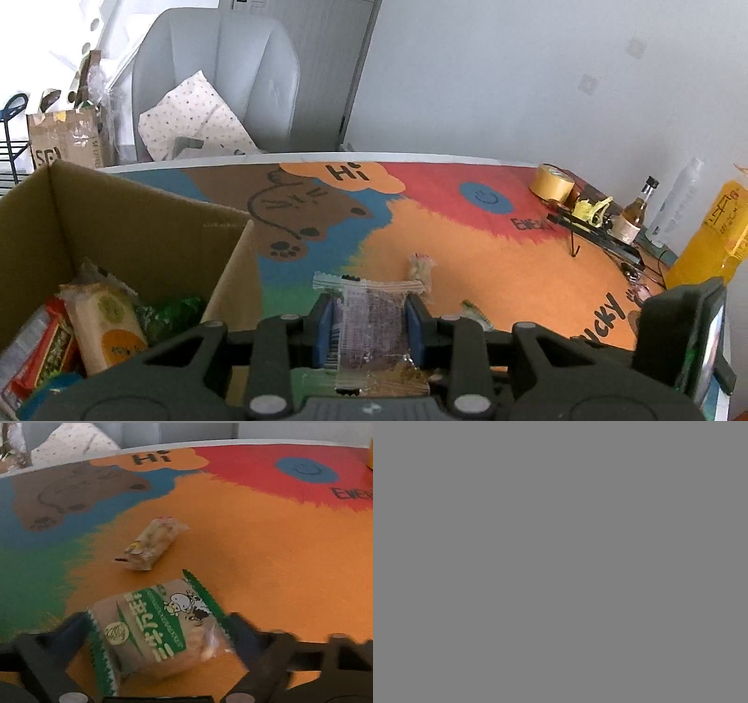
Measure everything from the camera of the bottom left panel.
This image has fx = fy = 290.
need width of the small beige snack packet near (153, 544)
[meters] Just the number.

0.023

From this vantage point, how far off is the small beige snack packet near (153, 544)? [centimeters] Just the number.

20.8

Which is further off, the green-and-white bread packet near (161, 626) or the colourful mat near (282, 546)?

colourful mat

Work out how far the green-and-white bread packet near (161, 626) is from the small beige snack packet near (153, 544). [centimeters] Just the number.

8.0

